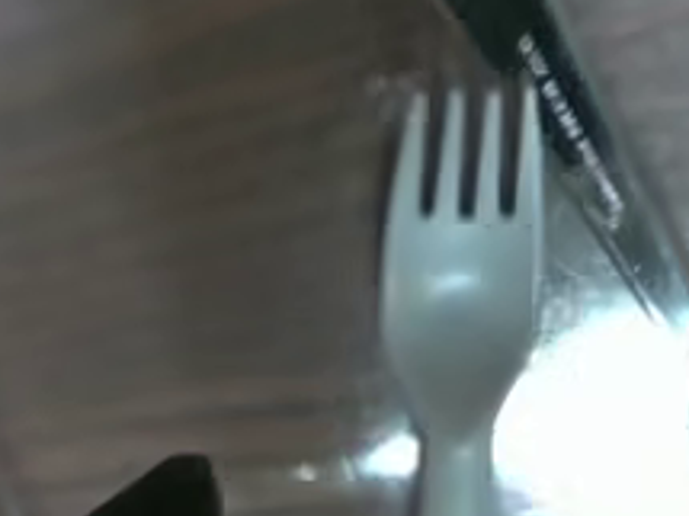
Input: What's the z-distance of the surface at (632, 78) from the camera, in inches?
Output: Around 6.0 inches.
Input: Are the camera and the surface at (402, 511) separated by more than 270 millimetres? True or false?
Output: False.
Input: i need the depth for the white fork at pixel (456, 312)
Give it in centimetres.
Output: It's 17.0 centimetres away.
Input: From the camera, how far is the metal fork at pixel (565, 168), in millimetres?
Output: About 161 millimetres from the camera.
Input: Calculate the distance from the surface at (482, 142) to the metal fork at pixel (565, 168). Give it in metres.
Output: Straight line: 0.014 metres.
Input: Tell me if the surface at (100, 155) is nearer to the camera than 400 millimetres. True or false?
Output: True.
